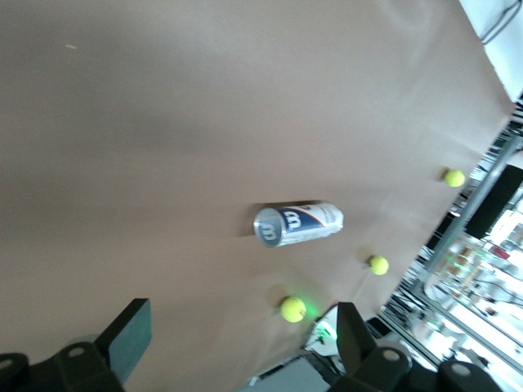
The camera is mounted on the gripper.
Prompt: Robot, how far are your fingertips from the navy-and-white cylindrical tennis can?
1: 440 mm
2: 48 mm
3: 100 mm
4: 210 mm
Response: 1: 440 mm

